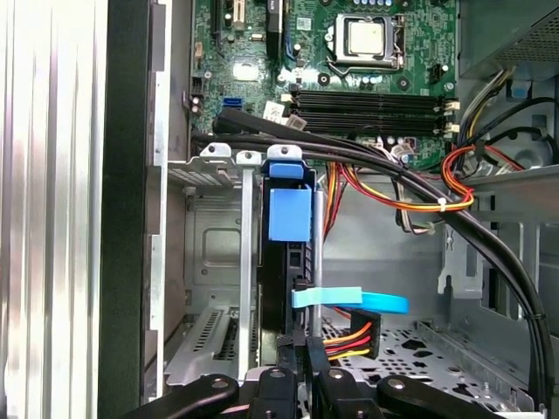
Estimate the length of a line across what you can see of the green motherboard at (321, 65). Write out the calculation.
Physical span ≈ 24.3 cm
Opposite edges: (194, 65), (454, 65)
Span in pixels = 454 - 194 = 260 px
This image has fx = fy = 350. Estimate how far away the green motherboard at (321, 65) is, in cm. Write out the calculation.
Distance from the camera = focal length * physical span / span in pixels = 350 * 24.3 / 260 = 32.7 cm
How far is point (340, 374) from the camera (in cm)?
10.9
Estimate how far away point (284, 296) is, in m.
0.177
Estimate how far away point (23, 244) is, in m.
0.320
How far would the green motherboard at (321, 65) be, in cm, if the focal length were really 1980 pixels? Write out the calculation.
Distance from the camera = focal length * physical span / span in pixels = 1980 * 24.3 / 260 = 185.1 cm
